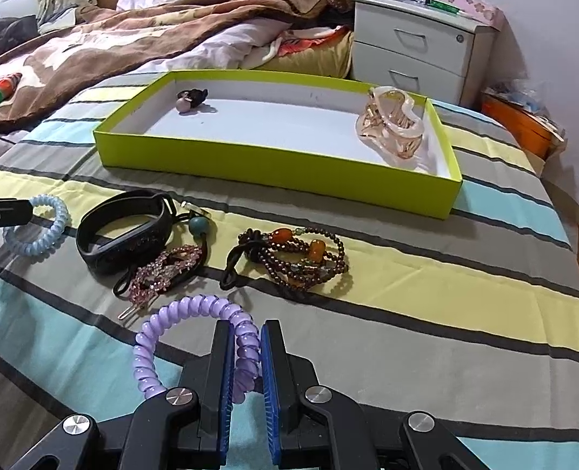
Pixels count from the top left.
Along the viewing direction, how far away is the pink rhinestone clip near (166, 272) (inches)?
6.5 inches
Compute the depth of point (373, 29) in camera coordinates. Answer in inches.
34.4 inches
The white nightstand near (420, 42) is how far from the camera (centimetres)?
80.5 centimetres
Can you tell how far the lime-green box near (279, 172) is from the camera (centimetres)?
22.1 centimetres
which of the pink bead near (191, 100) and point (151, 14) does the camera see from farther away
point (151, 14)
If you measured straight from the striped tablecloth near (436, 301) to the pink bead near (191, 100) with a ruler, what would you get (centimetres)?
28.1 centimetres
